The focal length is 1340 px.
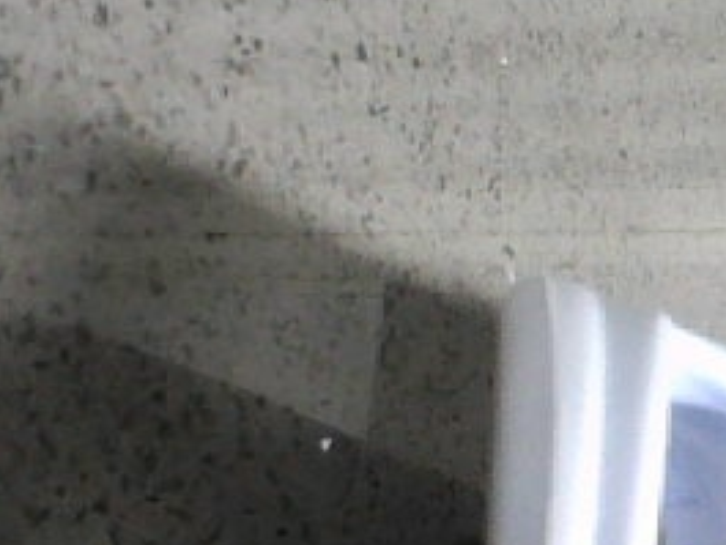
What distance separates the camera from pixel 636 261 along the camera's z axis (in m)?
0.321

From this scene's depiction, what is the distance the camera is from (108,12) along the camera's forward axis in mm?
165

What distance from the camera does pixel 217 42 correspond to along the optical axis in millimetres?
182

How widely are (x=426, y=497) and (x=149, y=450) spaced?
71 mm

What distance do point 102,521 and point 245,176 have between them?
0.051 m

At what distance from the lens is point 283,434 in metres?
0.192

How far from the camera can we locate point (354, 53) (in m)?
0.211

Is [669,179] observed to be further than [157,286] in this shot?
Yes

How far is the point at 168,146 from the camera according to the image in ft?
0.568

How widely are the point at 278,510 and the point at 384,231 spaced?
0.051m

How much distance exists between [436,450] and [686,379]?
9.3 centimetres

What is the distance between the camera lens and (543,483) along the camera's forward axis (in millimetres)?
112

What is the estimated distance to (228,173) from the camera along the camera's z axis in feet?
0.601

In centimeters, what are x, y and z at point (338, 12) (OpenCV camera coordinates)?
(-0.3, -3.9, 20.7)

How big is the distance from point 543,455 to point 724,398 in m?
0.043

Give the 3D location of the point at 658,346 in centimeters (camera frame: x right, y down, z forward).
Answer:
(2.7, 0.7, 12.1)

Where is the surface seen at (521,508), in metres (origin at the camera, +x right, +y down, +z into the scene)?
(0.013, 0.020, 0.113)

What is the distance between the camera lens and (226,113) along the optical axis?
0.183 meters

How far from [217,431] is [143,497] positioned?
0.051ft
